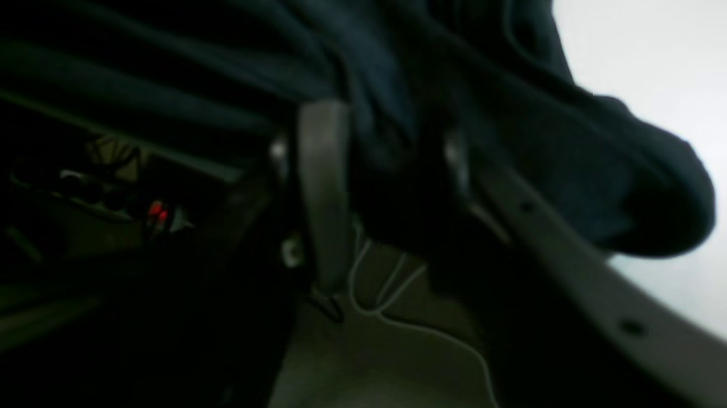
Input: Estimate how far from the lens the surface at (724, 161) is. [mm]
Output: 128 mm or so.
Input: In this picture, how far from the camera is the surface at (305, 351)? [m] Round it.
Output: 0.86 m.
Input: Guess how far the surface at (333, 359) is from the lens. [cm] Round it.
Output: Around 86 cm.
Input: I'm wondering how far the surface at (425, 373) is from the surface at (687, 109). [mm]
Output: Roughly 805 mm.
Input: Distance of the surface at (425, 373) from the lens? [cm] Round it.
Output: Its depth is about 86 cm.
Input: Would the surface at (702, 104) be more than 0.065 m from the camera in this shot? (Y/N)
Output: Y
